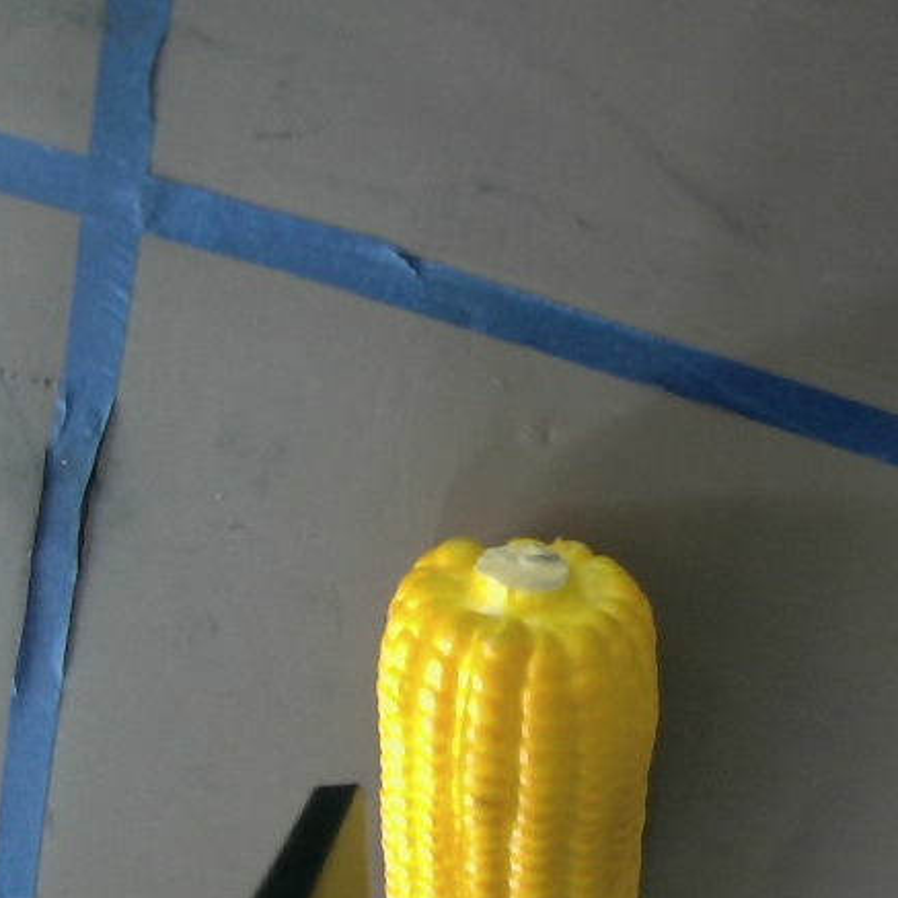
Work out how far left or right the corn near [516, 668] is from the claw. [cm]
left by 2.2cm
